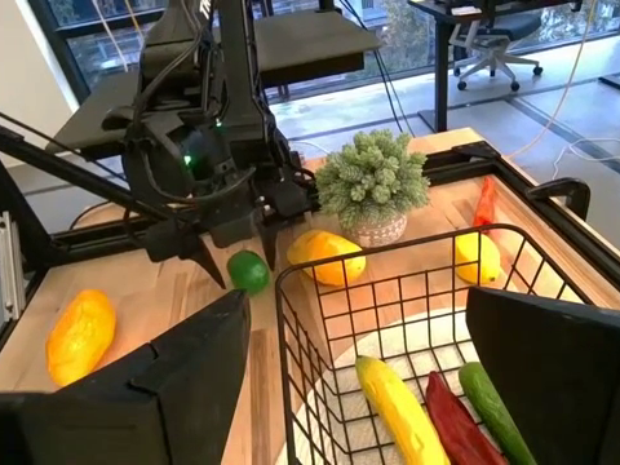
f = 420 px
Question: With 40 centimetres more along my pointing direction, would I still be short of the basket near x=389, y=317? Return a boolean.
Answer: False

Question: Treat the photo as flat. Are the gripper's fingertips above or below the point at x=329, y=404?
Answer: The gripper's fingertips appear above the point at x=329, y=404 in the photo.

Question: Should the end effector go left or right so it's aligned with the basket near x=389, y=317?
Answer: Right, judging by the image.

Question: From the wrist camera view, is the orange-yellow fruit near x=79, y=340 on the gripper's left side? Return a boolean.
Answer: True

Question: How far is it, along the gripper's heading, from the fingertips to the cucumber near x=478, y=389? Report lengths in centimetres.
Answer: Around 18.9 centimetres to go.

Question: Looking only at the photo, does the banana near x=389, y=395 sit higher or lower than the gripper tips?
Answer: The banana near x=389, y=395 is lower in the photo.

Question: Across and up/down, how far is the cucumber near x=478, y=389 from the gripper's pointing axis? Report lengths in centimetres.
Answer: In the gripper's frame, pointing the fingers straight at the cucumber near x=478, y=389 calls for a shift of 12.3 centimetres right and 19.4 centimetres down.

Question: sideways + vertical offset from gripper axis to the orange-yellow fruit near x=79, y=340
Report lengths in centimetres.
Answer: The gripper should go 27.4 centimetres left and 21.1 centimetres down.

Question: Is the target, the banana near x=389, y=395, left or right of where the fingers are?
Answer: Right, judging by the image.

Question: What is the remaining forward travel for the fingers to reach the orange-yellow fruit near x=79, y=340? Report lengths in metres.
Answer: Looks like 0.281 metres.

